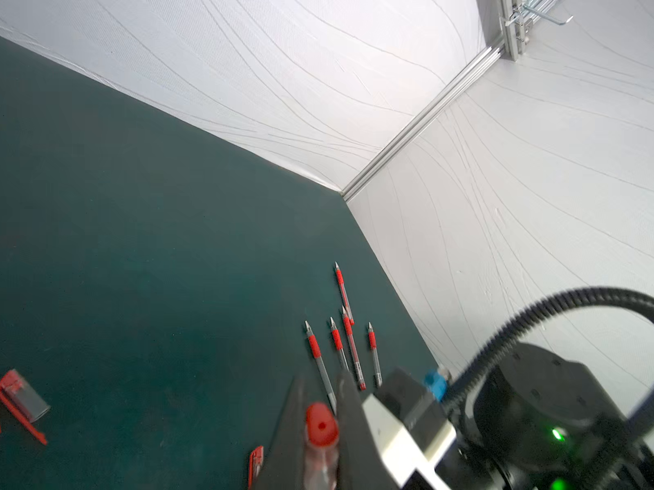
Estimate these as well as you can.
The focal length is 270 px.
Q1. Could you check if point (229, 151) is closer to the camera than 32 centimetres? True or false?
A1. false

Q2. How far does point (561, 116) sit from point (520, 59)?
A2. 18.2 centimetres

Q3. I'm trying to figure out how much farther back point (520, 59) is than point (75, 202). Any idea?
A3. 42.0 centimetres

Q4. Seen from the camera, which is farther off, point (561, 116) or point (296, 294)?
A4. point (561, 116)

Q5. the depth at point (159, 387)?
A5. 23.6 centimetres

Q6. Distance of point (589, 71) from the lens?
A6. 60.5 centimetres

